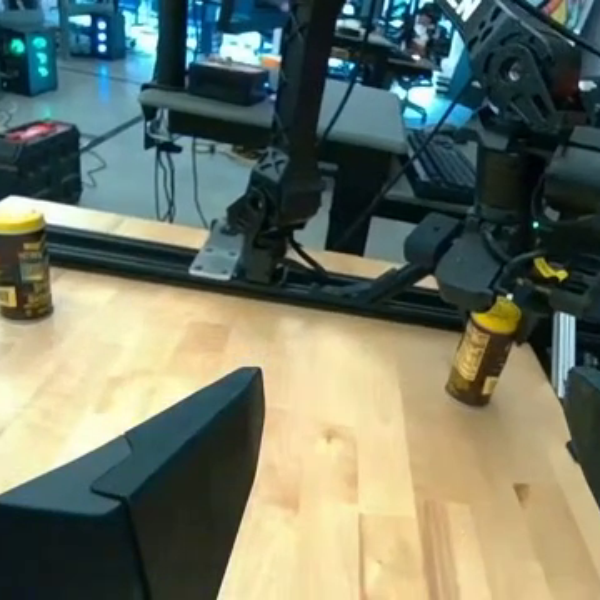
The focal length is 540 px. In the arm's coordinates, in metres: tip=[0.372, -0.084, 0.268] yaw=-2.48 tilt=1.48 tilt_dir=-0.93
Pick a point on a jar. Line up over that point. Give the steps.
Jar: at (480, 354)
Spot straight below the gripper: below the image
Error right in the image ~ 0.147 m
Error up in the image ~ 0.375 m
Image right, in the arm's axes = (cos(yaw), sin(yaw)) = (cos(-2.48), sin(-2.48)) = (-0.789, -0.614)
Image up, in the arm's axes = (-sin(yaw), cos(yaw)) = (0.614, -0.789)
Move = error right * image right + error up * image up = 0.147 * (-0.789, -0.614) + 0.375 * (0.614, -0.789) = (0.114, -0.386) m
Target = tip + move = (0.372, -0.084) + (0.114, -0.386) = (0.486, -0.470) m
Length of the move = sqrt(0.114**2 + (-0.386)**2) = 0.402 m
Already lined up (within 0.02 m)? 0.402 >= 0.02, so no
